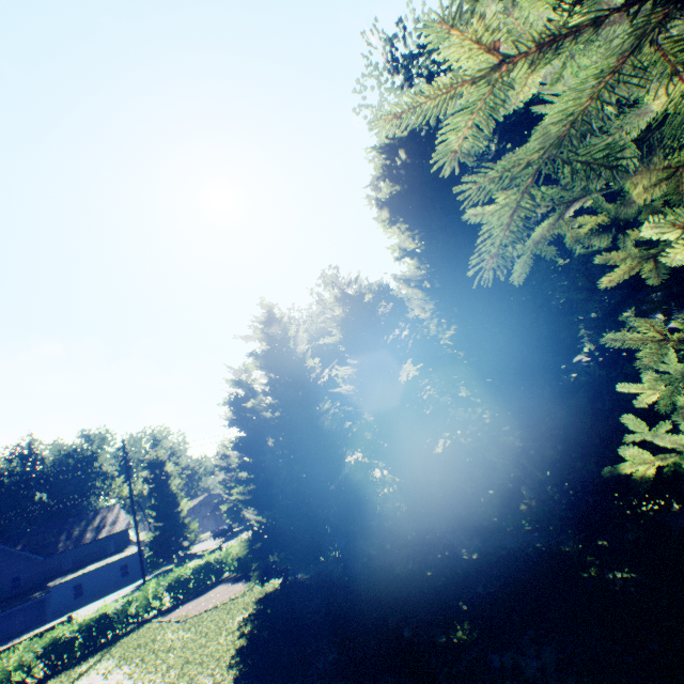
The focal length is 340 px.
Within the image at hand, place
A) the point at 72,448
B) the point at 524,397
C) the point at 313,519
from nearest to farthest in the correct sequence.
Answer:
the point at 524,397 < the point at 313,519 < the point at 72,448

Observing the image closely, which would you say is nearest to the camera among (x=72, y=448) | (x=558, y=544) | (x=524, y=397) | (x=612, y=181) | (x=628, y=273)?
(x=612, y=181)

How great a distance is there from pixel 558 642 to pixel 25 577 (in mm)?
61692

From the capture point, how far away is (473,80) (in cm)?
182

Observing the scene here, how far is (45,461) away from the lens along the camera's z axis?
61.7m

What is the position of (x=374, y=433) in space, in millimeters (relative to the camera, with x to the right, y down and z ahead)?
(1330, 3728, 13953)

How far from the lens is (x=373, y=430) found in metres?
13.4

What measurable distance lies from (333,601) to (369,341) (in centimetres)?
1015

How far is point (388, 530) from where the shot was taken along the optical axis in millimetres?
11438

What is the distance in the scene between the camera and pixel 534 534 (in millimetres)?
12172

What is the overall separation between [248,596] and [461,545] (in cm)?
1183

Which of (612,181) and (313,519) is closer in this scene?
(612,181)

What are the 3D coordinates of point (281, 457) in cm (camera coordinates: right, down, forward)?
(-280, 537, 1585)

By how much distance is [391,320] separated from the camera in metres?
40.8

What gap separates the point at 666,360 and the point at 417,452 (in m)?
9.18

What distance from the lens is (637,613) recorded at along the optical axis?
6.69m

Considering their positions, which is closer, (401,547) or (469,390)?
(469,390)

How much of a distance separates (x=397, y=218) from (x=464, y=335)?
16.5 ft

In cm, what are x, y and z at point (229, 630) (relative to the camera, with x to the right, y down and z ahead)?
(-472, 1207, 1433)

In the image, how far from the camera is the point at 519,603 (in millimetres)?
8445

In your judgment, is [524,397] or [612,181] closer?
[612,181]

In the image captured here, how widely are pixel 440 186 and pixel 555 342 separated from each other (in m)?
6.13

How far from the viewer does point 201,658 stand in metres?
12.7
